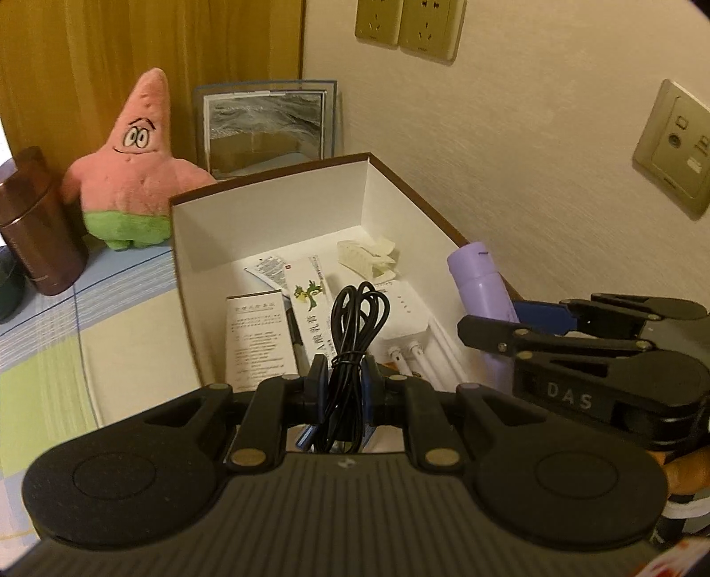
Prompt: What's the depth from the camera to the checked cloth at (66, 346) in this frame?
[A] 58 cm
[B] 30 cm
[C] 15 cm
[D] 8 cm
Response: B

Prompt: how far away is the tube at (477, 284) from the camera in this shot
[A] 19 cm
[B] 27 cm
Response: A

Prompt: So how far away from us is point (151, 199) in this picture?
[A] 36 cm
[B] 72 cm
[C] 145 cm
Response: A

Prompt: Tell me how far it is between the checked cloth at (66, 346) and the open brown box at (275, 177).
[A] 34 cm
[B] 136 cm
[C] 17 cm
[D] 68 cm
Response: A

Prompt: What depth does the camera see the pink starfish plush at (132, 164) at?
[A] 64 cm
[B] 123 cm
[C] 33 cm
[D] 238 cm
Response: C

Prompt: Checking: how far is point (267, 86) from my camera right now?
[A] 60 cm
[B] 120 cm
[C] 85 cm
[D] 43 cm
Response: D

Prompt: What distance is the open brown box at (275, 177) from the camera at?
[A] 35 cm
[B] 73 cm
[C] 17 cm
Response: A

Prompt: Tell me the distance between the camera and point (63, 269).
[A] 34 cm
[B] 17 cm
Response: A

